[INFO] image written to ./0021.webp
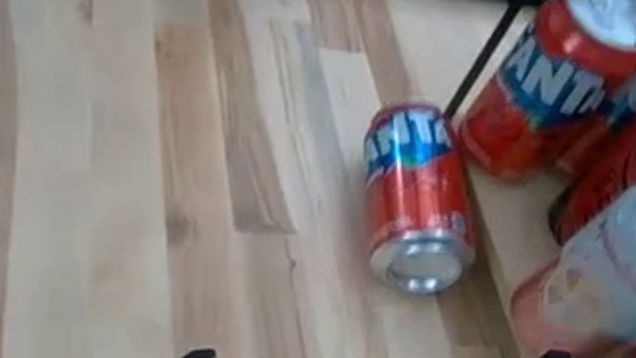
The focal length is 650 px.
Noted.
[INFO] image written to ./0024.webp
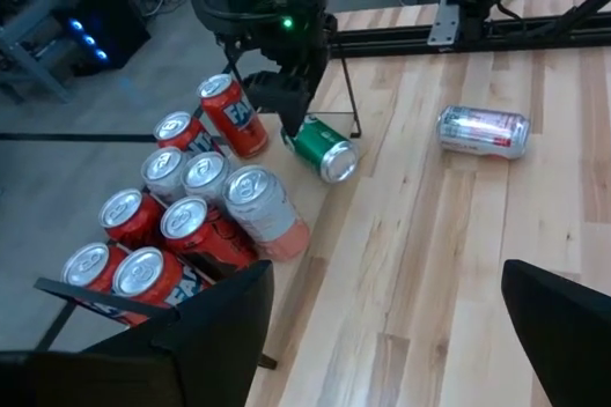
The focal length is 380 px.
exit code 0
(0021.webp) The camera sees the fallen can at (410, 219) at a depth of 15 inches.
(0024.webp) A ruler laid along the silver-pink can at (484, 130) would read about 5 inches.
